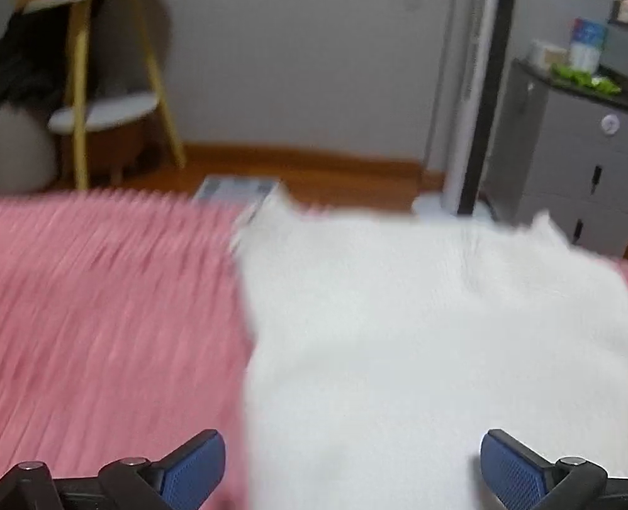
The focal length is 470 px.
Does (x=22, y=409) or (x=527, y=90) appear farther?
(x=527, y=90)

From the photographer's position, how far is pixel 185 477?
0.342 ft

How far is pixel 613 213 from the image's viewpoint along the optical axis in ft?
3.77

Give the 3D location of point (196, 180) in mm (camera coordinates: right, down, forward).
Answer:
(-410, -265, 1591)

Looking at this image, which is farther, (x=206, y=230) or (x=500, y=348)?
(x=206, y=230)

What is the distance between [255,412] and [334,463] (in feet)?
0.13

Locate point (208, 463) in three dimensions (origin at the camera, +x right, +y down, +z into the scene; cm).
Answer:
(-3.0, 5.6, 11.7)

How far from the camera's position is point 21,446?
0.601 feet

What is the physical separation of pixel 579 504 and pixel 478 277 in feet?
0.62

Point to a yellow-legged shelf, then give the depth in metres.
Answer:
[121, 110], 1.401 metres

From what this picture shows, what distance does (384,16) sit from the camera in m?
1.41

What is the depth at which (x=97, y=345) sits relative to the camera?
24.1 cm

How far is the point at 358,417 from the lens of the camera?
0.17 meters

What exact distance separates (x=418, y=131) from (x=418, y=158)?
103 millimetres

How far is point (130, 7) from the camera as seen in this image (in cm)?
141.6

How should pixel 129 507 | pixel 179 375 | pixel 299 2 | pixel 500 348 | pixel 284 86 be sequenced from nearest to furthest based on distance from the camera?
pixel 129 507 → pixel 500 348 → pixel 179 375 → pixel 299 2 → pixel 284 86

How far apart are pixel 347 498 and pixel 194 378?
0.12 m

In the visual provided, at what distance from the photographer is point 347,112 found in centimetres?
160.4
